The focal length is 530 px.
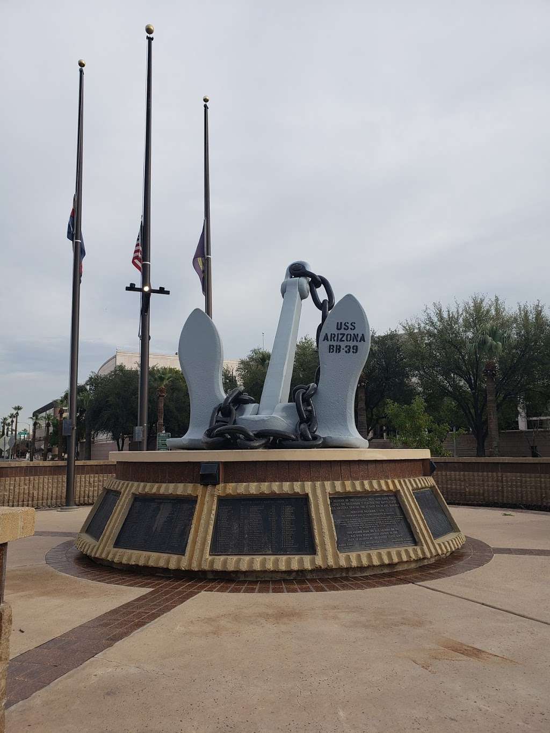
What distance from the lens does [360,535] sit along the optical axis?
22.7 ft

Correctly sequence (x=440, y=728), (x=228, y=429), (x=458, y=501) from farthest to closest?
(x=458, y=501)
(x=228, y=429)
(x=440, y=728)

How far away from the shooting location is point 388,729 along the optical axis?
9.89ft

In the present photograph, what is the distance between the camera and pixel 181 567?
21.1 feet

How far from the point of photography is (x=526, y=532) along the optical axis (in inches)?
401

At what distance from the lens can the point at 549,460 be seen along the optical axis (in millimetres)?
14750

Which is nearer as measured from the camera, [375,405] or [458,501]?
[458,501]

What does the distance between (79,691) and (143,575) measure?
3.32 metres

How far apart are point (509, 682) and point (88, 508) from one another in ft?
45.1

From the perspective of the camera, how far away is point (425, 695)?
11.2ft

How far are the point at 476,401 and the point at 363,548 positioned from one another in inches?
1045

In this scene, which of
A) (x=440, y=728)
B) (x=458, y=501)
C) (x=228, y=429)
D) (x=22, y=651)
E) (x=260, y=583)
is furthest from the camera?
(x=458, y=501)

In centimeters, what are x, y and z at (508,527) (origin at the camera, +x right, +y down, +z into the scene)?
(487, 335, 1101)

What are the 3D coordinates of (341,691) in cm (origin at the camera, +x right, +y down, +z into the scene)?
(44, 214, 347)

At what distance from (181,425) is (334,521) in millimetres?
34742

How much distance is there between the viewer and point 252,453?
714cm

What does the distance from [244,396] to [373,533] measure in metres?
3.56

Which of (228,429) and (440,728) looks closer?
(440,728)

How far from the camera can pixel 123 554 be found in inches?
275

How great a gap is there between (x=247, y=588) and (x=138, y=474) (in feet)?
8.96

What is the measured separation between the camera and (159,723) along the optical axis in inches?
122

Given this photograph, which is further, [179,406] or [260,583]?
[179,406]

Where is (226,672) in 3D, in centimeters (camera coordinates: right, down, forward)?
(-34, 220, 379)
